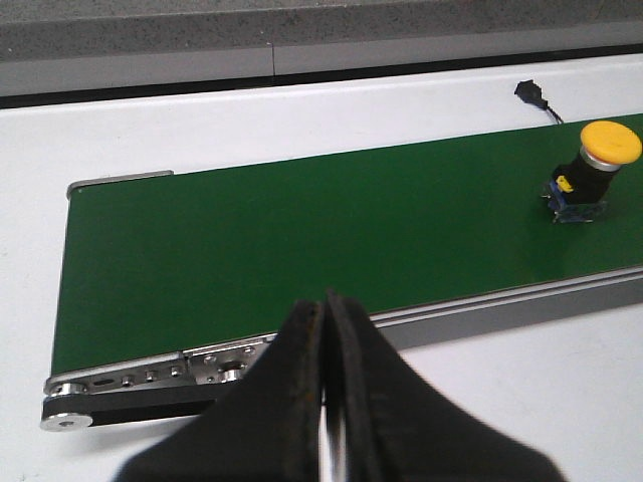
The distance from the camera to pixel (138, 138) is 0.507 m.
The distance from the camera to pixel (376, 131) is 0.529 m.
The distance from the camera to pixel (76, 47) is 0.488 m.
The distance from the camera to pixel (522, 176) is 0.402 m.
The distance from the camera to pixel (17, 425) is 0.337 m.
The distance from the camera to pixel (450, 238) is 0.362 m.
